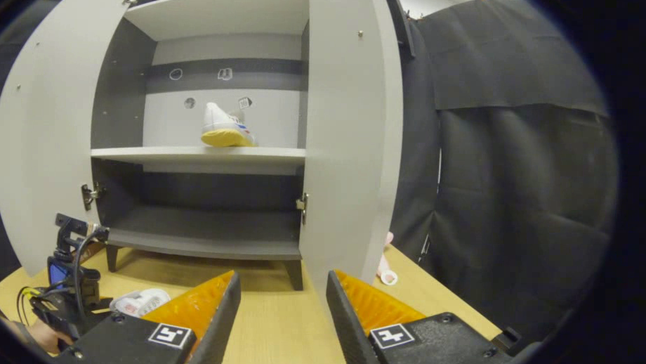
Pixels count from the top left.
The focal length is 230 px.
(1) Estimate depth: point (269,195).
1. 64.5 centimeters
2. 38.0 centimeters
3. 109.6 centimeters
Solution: 1
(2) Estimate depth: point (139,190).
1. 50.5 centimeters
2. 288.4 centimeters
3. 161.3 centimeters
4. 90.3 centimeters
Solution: 1
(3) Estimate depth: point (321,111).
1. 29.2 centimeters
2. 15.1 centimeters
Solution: 1
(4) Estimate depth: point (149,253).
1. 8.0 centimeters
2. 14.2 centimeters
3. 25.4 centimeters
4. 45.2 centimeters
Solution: 4
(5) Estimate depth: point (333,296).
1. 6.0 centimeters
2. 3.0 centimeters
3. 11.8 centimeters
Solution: 3
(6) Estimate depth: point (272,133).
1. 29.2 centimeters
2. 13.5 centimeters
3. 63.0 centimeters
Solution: 3
